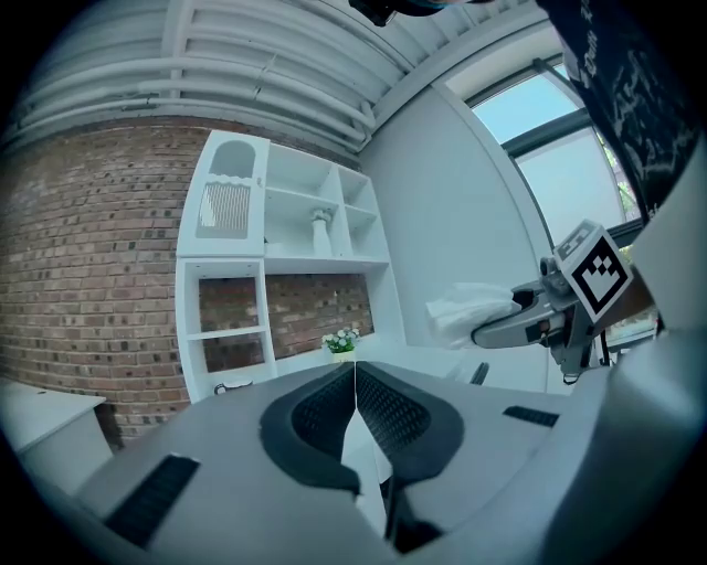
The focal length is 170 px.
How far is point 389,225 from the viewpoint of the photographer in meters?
1.352

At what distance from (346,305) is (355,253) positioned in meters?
0.370

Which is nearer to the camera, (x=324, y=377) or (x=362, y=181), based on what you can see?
(x=324, y=377)

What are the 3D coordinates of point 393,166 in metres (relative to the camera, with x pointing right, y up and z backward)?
(0.350, 1.012, -1.254)

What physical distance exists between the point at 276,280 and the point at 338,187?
0.632 meters

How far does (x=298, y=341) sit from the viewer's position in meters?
0.863

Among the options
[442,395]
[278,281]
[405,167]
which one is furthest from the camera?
[405,167]

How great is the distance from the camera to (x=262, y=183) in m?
0.586

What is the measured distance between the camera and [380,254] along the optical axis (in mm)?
1010

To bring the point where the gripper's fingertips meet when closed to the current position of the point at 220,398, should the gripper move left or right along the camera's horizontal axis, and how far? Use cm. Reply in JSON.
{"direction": "left", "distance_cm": 7.0}

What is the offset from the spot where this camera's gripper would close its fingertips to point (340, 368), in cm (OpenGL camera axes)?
(-1.6, -0.1, 1.1)

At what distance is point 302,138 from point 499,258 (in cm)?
178.2

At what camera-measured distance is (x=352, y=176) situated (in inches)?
39.02

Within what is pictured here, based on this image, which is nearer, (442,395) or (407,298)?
(442,395)

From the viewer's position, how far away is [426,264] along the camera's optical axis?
111.3cm

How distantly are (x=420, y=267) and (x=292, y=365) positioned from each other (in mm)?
1024

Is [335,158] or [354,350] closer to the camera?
[354,350]

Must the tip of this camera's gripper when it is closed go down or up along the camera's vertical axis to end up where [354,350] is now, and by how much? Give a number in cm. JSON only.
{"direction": "down", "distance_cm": 26.6}

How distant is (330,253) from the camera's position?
2.719 ft

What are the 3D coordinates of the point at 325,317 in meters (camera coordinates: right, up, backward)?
(-0.171, -0.213, -0.995)

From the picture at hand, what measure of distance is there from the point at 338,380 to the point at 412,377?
42 millimetres

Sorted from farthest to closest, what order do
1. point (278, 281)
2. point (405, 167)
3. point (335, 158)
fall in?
point (335, 158) > point (405, 167) > point (278, 281)

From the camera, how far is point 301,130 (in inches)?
43.67

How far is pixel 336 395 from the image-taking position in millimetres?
84

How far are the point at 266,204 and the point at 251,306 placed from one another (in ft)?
1.661

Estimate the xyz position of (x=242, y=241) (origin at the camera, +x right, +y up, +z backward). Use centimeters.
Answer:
(-38.5, 14.4, -51.0)

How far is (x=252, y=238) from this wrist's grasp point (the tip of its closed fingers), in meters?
0.597
